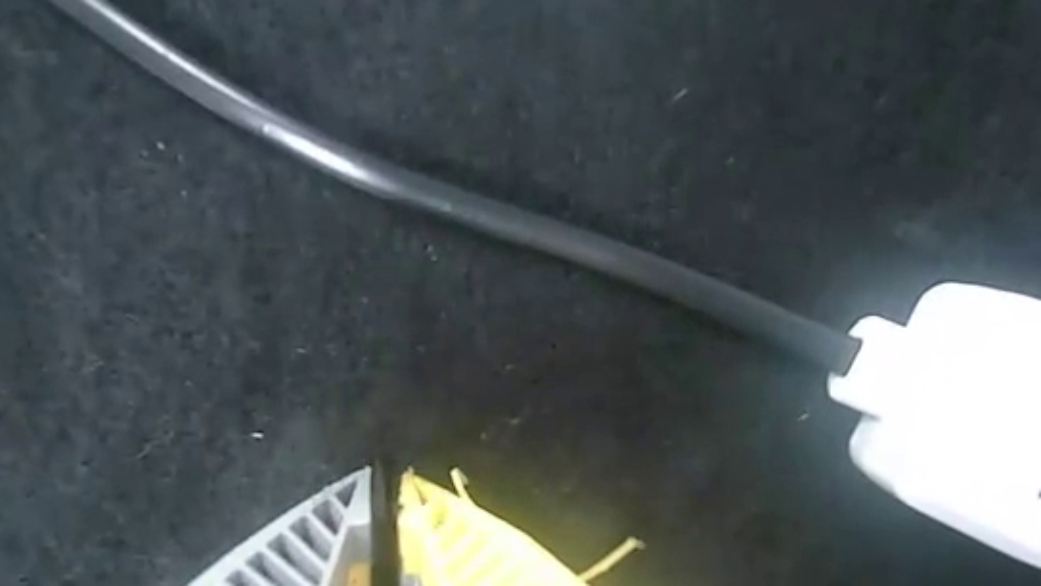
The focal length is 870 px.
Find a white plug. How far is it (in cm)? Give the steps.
Location: (980, 397)
Edge pixels: (967, 286), (967, 533)
Apparent size = 533 − 286 = 247 px
Actual size ≈ 2.9 cm
Depth = focal length × actual size ÷ apparent size = 870 × 2.9 ÷ 247 = 10.2 cm
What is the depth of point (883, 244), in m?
0.114
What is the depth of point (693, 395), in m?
0.117
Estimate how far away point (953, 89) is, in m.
0.111
